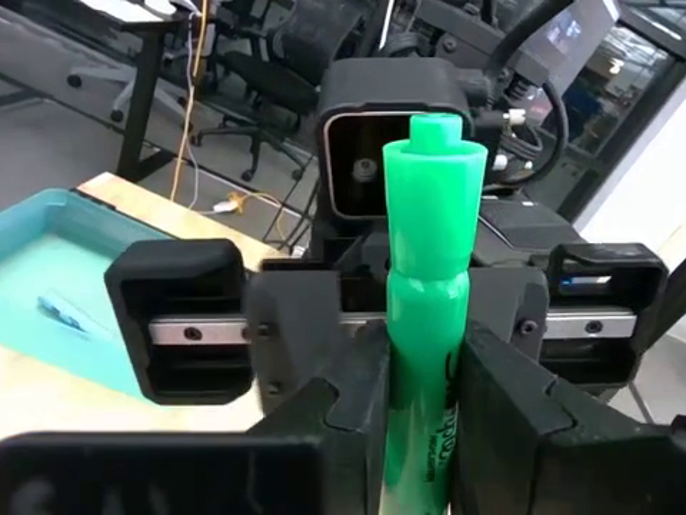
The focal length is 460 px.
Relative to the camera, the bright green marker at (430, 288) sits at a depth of 82 mm.
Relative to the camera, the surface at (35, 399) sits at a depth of 435 mm.
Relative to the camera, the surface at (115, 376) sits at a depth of 460 mm.
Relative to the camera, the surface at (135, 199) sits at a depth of 713 mm.
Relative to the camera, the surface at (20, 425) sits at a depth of 414 mm.
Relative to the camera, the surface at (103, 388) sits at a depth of 469 mm.
